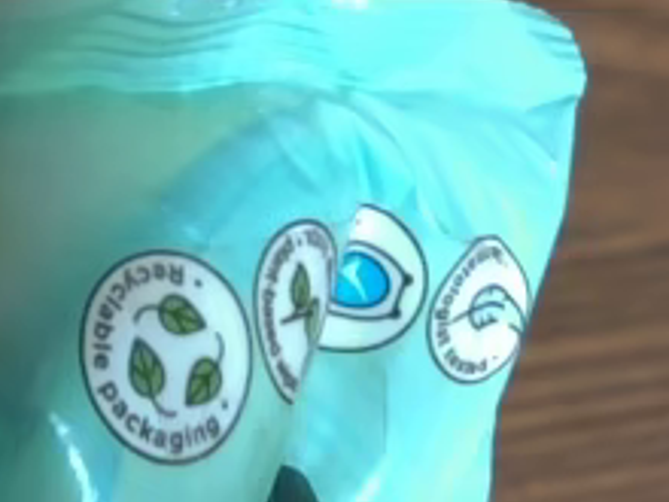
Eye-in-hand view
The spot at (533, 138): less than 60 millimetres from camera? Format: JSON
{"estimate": false}
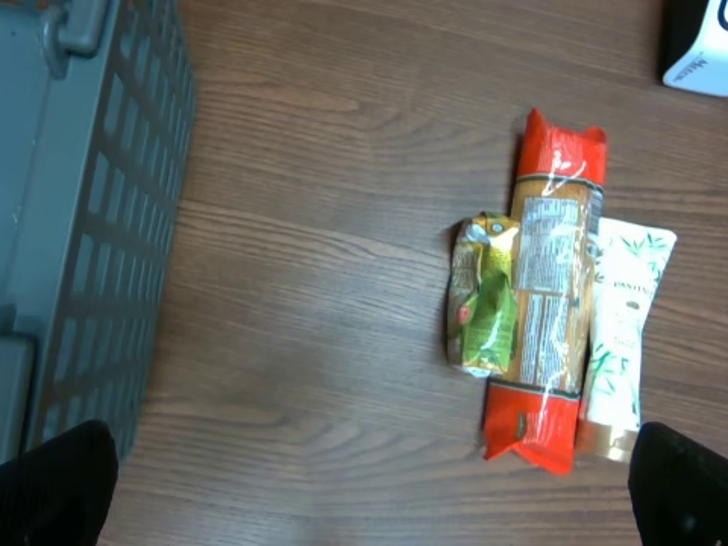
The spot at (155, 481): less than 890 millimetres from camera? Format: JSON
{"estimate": true}
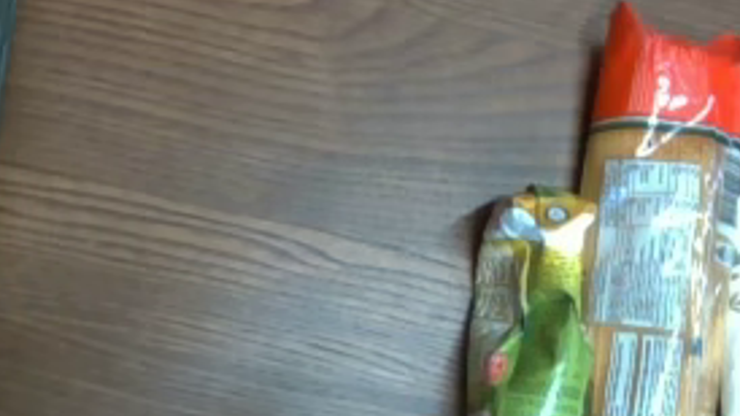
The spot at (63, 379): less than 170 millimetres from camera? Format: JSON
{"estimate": false}
